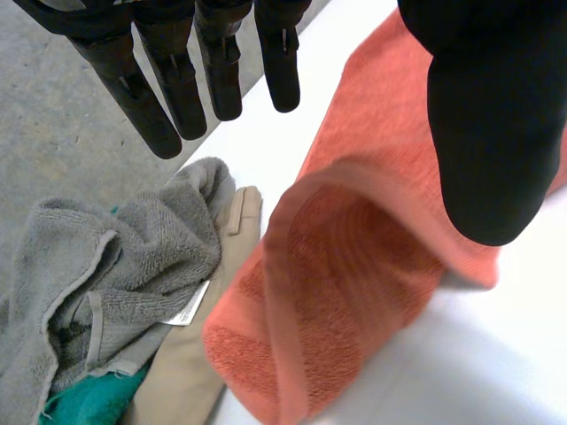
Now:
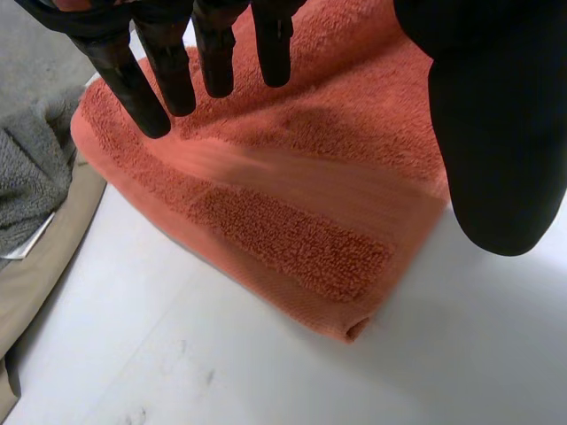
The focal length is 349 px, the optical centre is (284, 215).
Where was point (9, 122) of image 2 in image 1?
[168, 195]
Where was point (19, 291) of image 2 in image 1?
[197, 360]
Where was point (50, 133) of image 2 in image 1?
[204, 204]
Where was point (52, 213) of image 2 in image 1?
[207, 280]
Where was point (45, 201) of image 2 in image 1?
[204, 268]
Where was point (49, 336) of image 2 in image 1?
[236, 410]
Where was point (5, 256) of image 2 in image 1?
[167, 321]
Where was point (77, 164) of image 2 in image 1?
[225, 232]
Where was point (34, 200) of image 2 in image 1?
[196, 268]
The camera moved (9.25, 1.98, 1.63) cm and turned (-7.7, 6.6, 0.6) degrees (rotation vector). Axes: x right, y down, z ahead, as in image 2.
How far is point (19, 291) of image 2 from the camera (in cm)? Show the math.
Match in image 1: (197, 360)
Lens distortion: small
Without the rotation = (197, 360) rotated by (7.7, -6.6, -0.6) degrees = (159, 313)
Parallax in x = 159 − 19 = 140 px
Pixels from centre = 159 − 284 = -125 px
Depth = (focal length × move right − pixels from centre × move ahead) ÷ parallax = (349 × 9.25 − (-125) × 1.63) ÷ 140 = (3228.25 − (-203.75)) ÷ 140 = 3432 ÷ 140 = 24.5 cm
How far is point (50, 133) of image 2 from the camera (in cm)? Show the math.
Match in image 1: (204, 204)
Lens distortion: small
Without the rotation = (204, 204) rotated by (7.7, -6.6, -0.6) degrees = (158, 156)
Parallax in x = 158 − 50 = 108 px
Pixels from centre = 158 − 284 = -126 px
Depth = (focal length × move right − pixels from centre × move ahead) ÷ parallax = (349 × 9.25 − (-126) × 1.63) ÷ 108 = (3228.25 − (-205.38)) ÷ 108 = 3433.63 ÷ 108 = 31.8 cm
